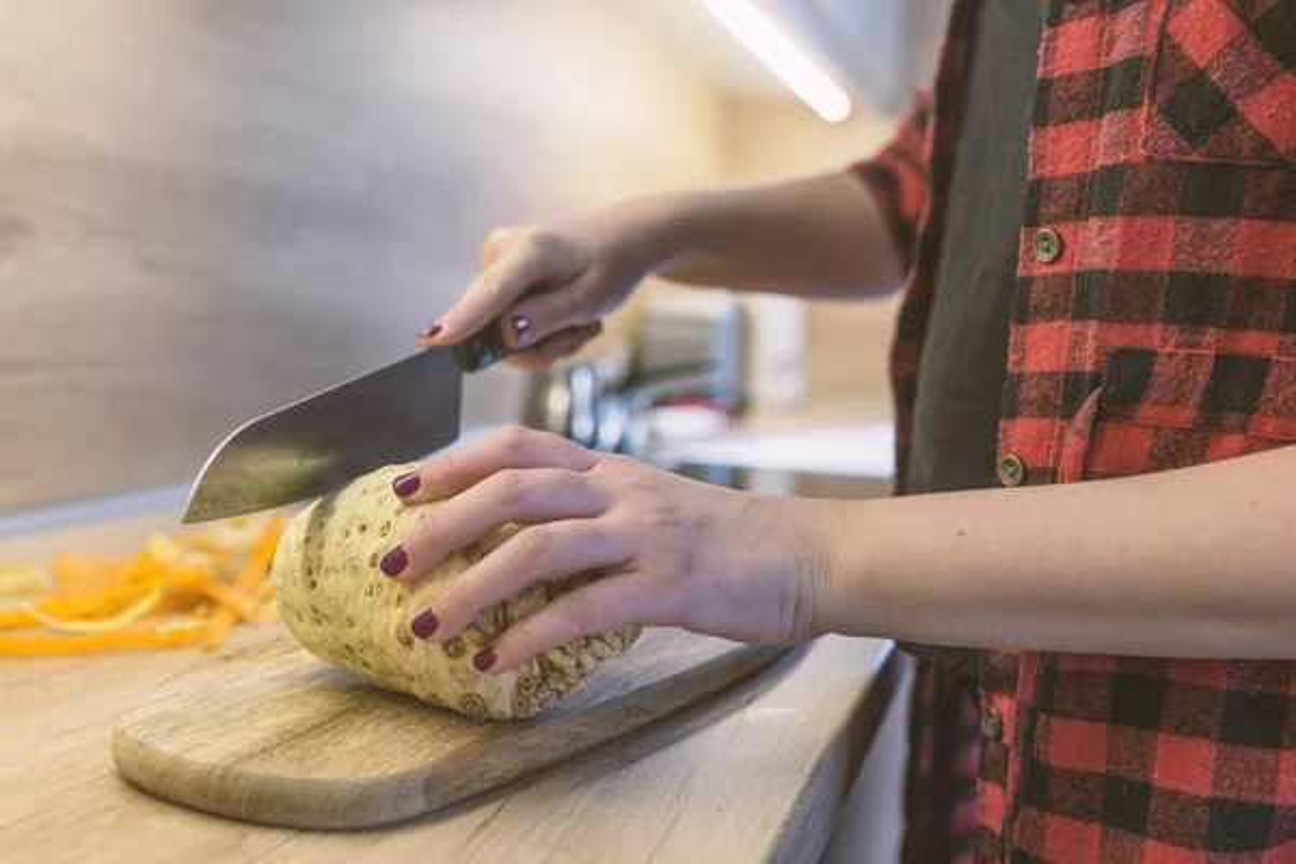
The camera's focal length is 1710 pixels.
(1) Quick check: width of the knife?
Solution: 0.046 m.
